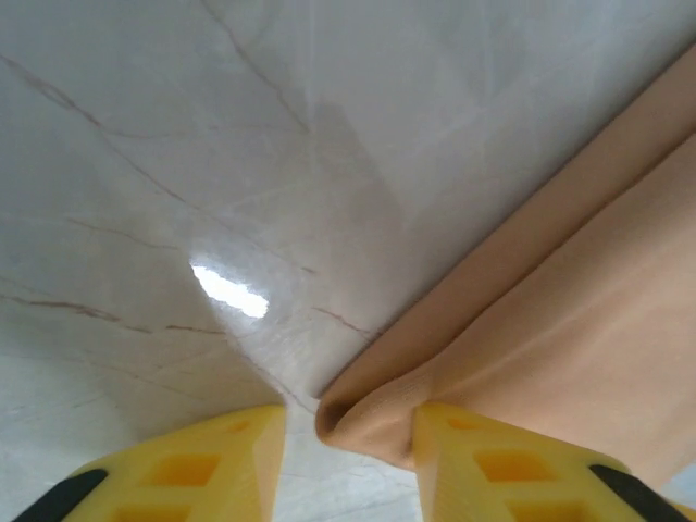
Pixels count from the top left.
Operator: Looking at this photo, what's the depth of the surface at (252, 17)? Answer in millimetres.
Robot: Around 44 mm.
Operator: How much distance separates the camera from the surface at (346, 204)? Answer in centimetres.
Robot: Around 6.3 cm.
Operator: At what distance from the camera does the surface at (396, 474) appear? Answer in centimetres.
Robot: Around 13.4 cm.
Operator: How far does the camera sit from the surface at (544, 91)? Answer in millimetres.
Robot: Around 62 mm.
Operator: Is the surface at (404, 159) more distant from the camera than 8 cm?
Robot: No.
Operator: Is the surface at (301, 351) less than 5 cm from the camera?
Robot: No.
